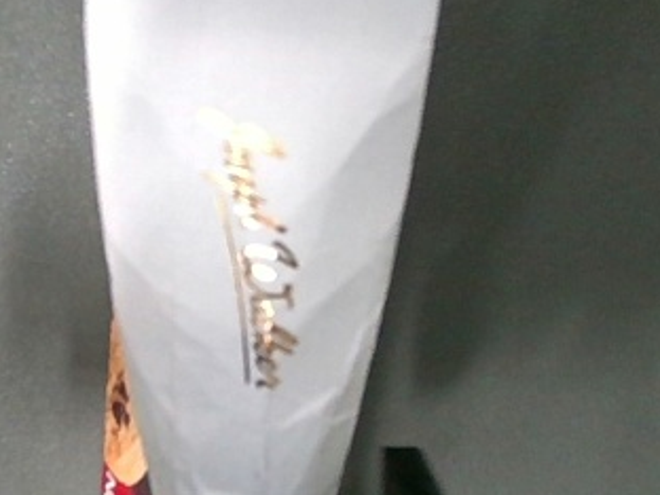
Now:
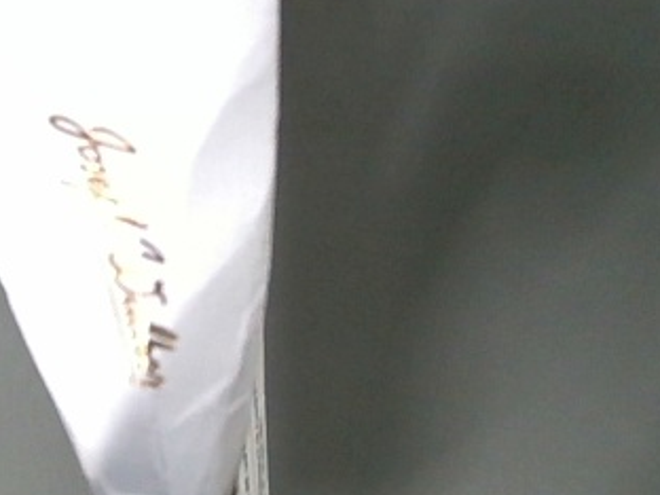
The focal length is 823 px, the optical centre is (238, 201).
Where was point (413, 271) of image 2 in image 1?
[414, 364]
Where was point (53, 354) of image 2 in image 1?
moved
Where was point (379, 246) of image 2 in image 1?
hidden
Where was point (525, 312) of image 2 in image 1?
[599, 387]
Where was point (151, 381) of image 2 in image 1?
moved
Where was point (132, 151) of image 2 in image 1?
moved
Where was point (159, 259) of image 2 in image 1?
moved
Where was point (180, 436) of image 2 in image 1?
moved
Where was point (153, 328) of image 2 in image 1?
moved
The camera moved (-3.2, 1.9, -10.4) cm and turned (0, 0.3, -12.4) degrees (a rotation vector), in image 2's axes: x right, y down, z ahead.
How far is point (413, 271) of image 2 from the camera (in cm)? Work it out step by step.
In image 1: (414, 364)
Lens distortion: small
Corrected for the turn = (414, 364) rotated by (0, -0.3, 12.4) degrees = (370, 397)
Shift in y = 397 - 271 = 126 px
Pixels from centre = 397 - 201 = 196 px
Depth = (focal length * move down - pixels from centre * move ahead) / shift = (823 * 1.9 - 196 * (-10.4)) / 126 = (1563.7 - (-2038.4)) / 126 = 3602.1 / 126 = 28.6 cm
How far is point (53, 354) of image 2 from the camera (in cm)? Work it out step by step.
In image 1: it moved, so can't triangulate
Depth by eye: about 10.4 cm
